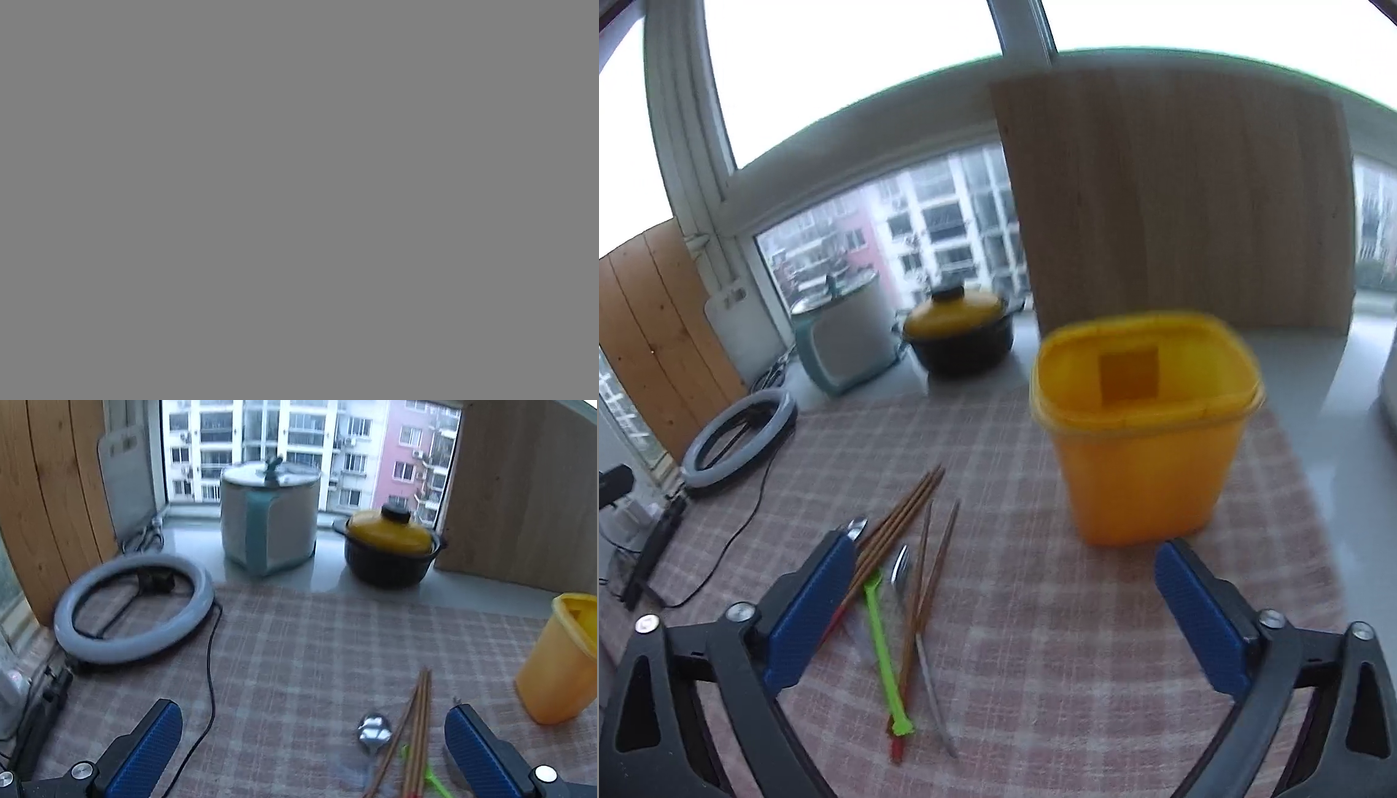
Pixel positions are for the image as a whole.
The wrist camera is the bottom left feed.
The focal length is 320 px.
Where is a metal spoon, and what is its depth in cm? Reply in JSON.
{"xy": [374, 732], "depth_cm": 31.0}
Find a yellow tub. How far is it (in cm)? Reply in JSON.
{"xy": [573, 670], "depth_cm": 26.1}
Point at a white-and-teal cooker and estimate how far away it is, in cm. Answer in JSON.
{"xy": [271, 521], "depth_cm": 44.8}
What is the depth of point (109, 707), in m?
0.298
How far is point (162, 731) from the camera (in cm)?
9.4
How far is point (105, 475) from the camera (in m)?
0.456
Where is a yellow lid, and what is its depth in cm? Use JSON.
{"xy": [387, 546], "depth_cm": 47.3}
